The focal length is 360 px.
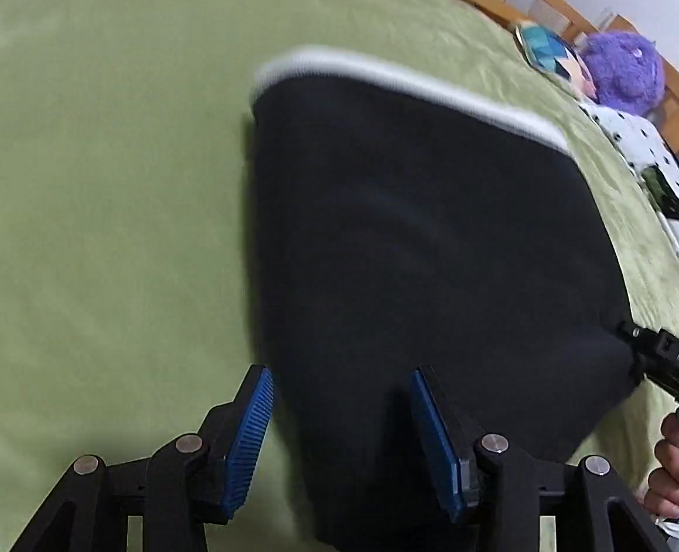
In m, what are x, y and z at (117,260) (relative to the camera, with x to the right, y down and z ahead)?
(-0.114, -0.008, 0.161)

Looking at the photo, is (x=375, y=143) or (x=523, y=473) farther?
(x=375, y=143)

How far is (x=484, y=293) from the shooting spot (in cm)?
18.1

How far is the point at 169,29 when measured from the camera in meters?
0.289

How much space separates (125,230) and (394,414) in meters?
0.163

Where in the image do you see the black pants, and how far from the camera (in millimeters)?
(423,251), 174 millimeters

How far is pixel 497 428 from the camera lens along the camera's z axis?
14.5 centimetres

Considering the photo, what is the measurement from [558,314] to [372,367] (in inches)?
5.48

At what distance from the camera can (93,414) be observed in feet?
0.400

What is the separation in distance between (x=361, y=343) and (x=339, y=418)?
32 millimetres

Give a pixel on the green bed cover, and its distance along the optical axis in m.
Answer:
[54, 181], 0.165 m

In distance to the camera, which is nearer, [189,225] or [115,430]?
[115,430]

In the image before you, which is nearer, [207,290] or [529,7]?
[207,290]

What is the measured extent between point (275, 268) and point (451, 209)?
10.6cm

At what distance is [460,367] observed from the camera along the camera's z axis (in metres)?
0.155

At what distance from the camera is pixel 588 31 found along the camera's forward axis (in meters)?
0.902

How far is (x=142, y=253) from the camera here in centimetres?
16.8

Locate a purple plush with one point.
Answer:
[623,70]

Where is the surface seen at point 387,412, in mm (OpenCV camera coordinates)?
(18, 52, 130)

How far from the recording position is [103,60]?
23.5cm
